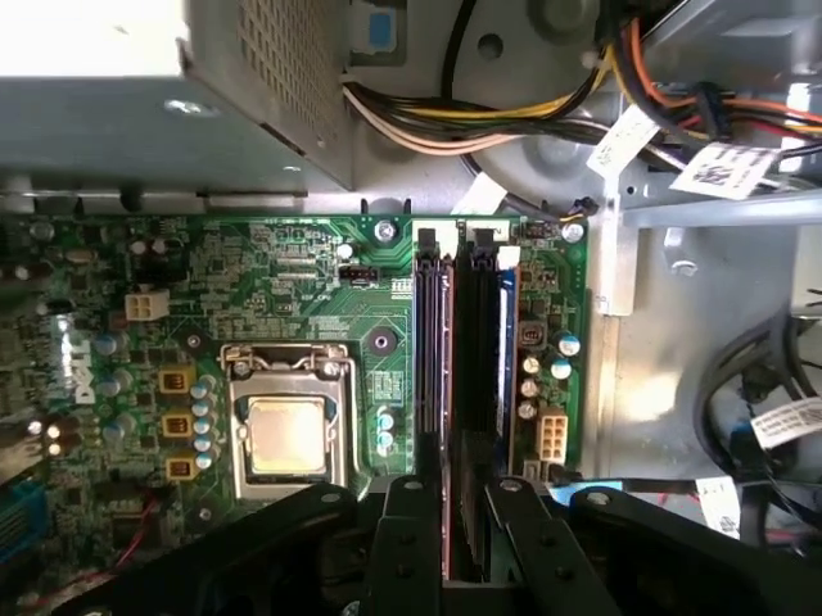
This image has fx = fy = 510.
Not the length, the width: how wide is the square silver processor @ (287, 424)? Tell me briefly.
Around 3.1 cm, I'd say.
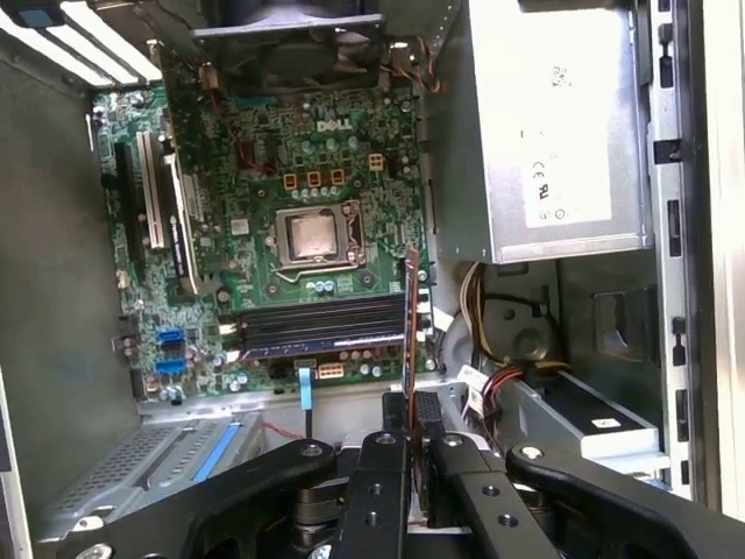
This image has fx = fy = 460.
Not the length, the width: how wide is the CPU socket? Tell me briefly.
Around 4.8 cm, I'd say.
